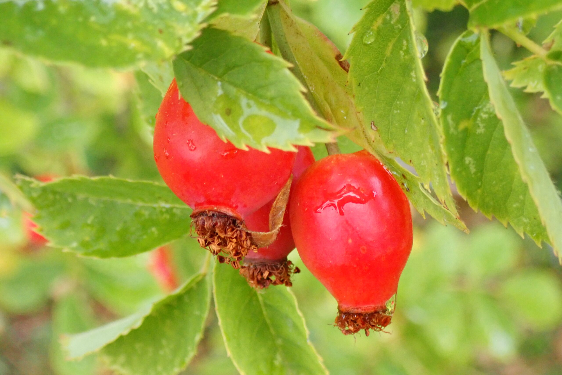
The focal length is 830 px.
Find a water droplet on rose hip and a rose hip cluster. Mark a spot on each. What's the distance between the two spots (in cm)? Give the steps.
Water droplet on rose hip: pixel (347, 198), depth ≈ 9.5 cm
Rose hip cluster: pixel (313, 220), depth ≈ 9.5 cm
Offset in the image plane ≈ 0.5 cm
Depth offset = 9.5 − 9.5 = 0.0 cm
Straight-line distance = √(offset in the image plane² + depth offset²) = √(0.5² + 0.0²) = 0.5 cm
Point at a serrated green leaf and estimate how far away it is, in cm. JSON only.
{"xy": [483, 143], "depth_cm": 9.6}
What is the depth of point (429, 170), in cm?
9.1
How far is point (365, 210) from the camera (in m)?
0.09
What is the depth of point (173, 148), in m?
0.09
